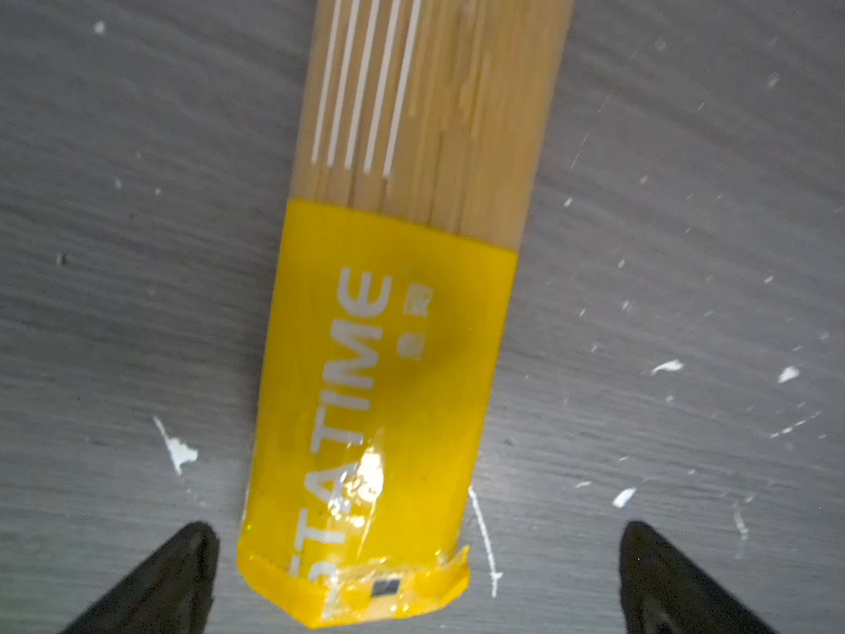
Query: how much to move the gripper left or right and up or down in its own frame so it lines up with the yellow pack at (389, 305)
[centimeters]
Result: left 0.5 centimeters and up 3.2 centimeters
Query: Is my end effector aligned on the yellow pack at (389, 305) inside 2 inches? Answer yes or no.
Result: yes
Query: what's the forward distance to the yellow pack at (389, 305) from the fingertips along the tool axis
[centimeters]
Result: 5.2 centimeters
